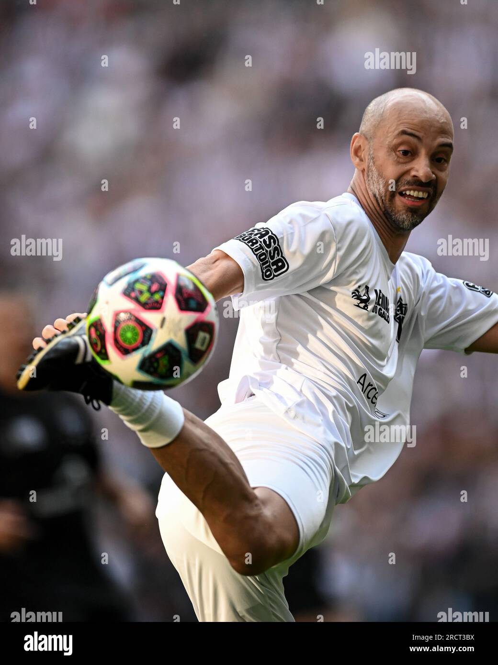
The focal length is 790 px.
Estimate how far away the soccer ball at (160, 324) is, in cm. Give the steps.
Edges: (85, 324), (219, 324)
True span ≈ 27.4 cm
Apparent span = 219 − 85 = 134 px
Distance = focal length × true span ÷ apparent span = 790 × 27.4 ÷ 134 = 161.5 cm
